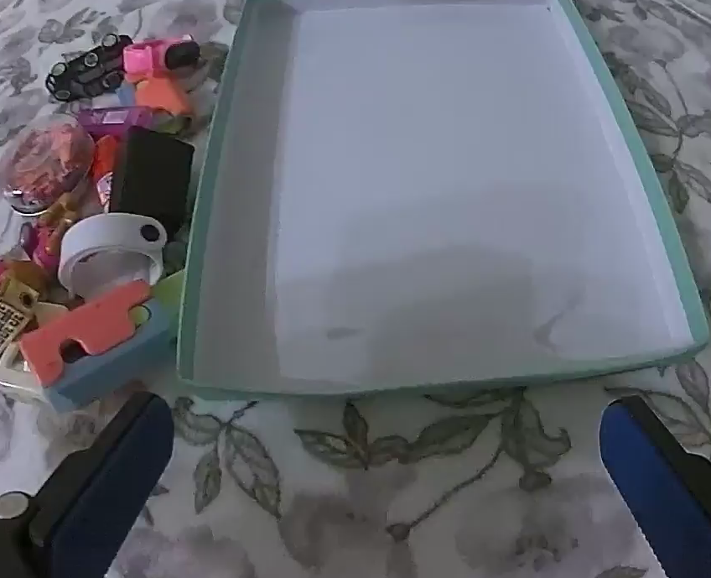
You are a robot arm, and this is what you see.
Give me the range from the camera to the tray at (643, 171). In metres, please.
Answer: approx. 0.237 m
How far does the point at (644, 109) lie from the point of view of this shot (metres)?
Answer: approx. 0.287 m
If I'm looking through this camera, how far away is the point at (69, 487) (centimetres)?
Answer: approx. 7.6 cm
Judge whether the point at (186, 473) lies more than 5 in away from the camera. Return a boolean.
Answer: true
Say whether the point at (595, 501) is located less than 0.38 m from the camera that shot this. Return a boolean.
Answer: true
